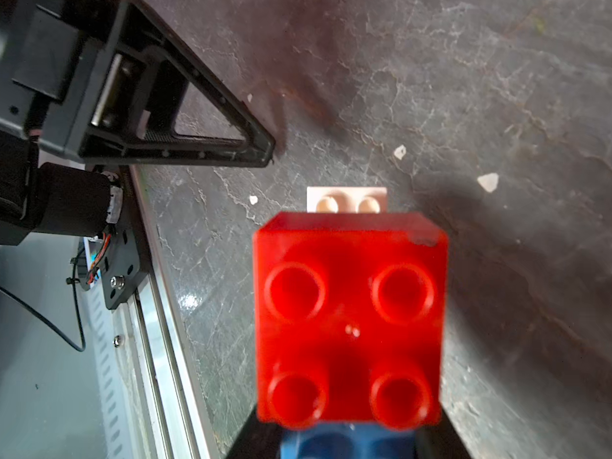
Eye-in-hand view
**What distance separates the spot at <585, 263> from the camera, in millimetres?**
around 119 millimetres

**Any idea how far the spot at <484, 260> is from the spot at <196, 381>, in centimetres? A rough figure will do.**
around 22 centimetres

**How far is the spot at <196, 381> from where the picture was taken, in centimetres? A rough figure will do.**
around 26 centimetres

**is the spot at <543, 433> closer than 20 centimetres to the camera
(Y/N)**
Y

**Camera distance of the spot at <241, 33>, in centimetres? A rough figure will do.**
around 28 centimetres

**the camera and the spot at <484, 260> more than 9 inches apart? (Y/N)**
N

